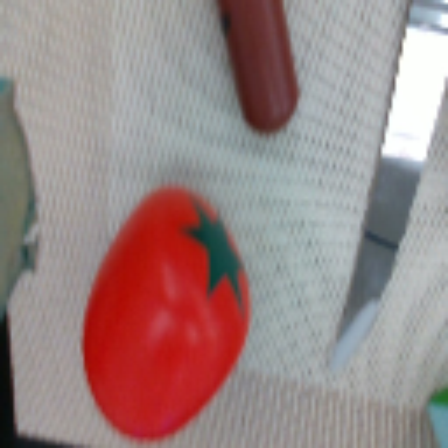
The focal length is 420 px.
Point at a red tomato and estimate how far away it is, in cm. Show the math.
Pixel: (169, 313)
Edges: (94, 281), (238, 353)
Span in pixels = sqrt((238 - 94)**2 + (353 - 281)**2) = 161 px
Real span ~ 4.9 cm
Depth = focal length * real span / span in pixels = 420 * 4.9 / 161 = 12.8 cm
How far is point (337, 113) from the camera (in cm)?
16.1
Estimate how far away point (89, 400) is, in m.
0.18
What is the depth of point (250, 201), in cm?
16.6
